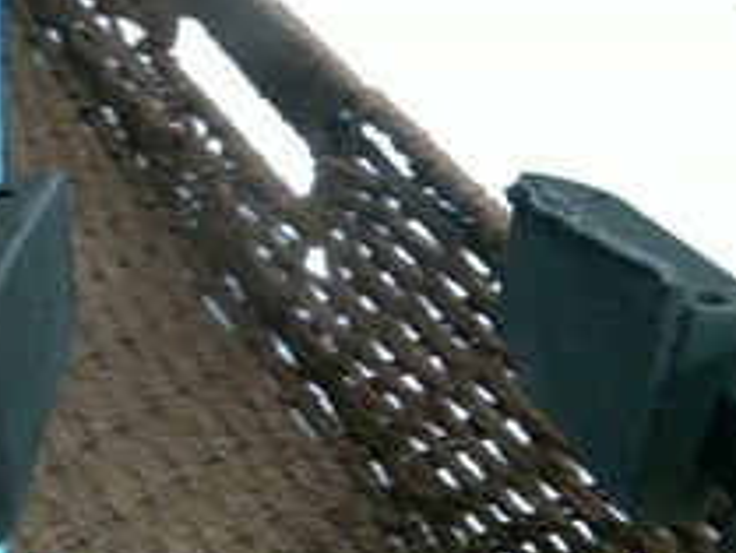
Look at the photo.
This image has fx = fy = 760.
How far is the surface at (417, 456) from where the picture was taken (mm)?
Close to 234 millimeters.

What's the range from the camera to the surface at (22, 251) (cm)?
Approximately 8.5 centimeters.

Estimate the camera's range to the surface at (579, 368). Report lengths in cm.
It's about 10.3 centimeters away.

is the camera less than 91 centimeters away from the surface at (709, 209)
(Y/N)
Y.

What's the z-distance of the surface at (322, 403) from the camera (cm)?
The camera is 26.9 centimeters from the surface at (322, 403).

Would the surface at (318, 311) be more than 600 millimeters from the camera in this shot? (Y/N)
N.

